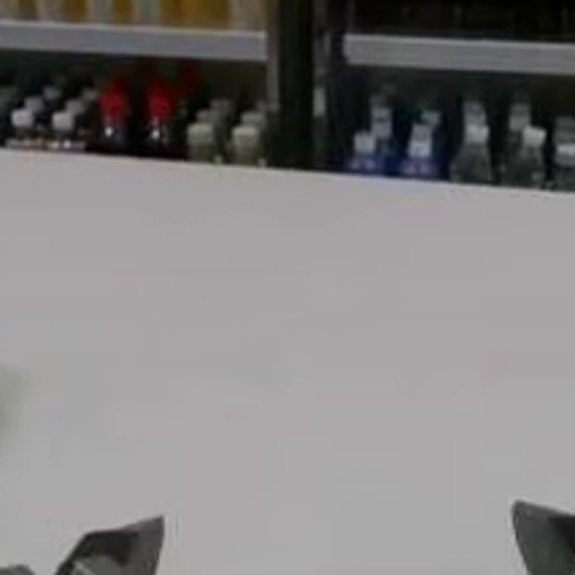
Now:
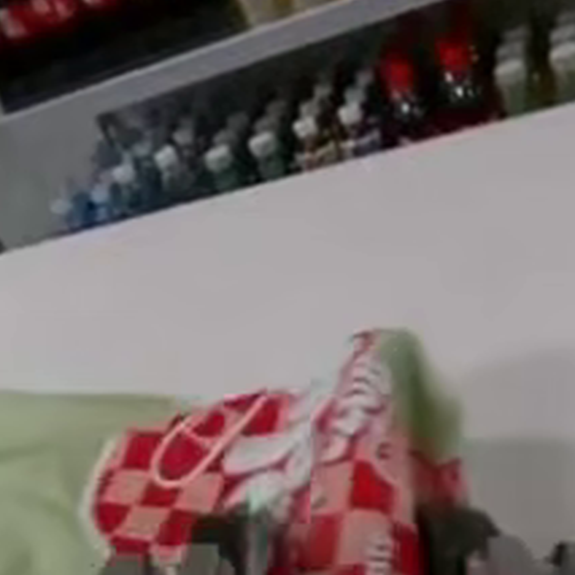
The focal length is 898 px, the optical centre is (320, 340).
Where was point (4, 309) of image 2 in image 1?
out of view
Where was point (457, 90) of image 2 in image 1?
[155, 133]
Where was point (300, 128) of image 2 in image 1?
[18, 117]
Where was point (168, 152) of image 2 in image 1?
out of view
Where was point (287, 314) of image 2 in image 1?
out of view
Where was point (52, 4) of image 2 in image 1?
out of view
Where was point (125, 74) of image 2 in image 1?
out of view
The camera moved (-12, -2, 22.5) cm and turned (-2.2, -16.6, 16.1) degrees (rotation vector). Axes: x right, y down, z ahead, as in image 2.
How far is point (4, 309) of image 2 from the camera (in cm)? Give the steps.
In image 1: out of view, so can't triangulate
Estimated depth ≈ 49.3 cm
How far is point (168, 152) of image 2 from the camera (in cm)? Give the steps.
In image 1: out of view, so can't triangulate
Estimated depth ≈ 132.5 cm
